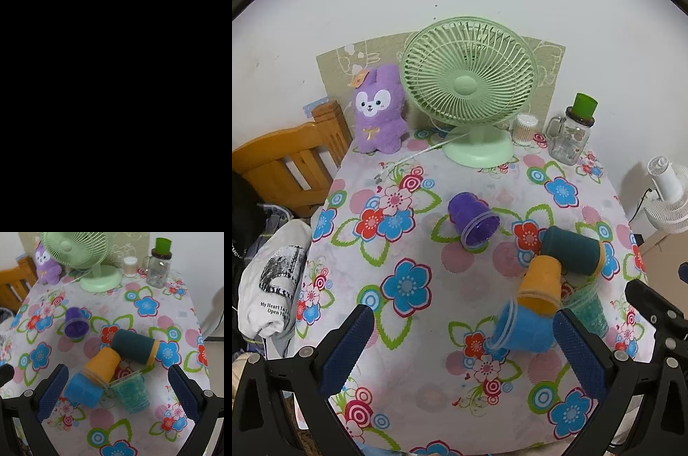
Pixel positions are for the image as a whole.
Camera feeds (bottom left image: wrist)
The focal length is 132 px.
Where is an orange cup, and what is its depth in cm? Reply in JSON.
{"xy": [103, 363], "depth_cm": 27.1}
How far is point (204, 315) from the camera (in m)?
0.771
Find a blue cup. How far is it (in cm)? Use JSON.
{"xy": [83, 390], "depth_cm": 23.9}
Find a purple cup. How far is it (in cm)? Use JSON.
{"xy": [75, 325], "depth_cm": 36.3}
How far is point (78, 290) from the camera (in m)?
0.488
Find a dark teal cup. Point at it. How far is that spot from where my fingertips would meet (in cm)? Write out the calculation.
Where the fingertips would meet: pixel (119, 365), depth ≈ 12.9 cm
Dark teal cup: pixel (134, 347), depth ≈ 29.5 cm
Forward = object depth - fingertip depth = 29.5 - 12.9 = 16.6 cm
Right of the fingertips ≈ 3.6 cm
Down from the fingertips ≈ 0.4 cm
Distance = √(forward² + right² + down²) = √(16.6² + 3.6² + 0.4²) = 17.0 cm
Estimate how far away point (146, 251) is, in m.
0.478
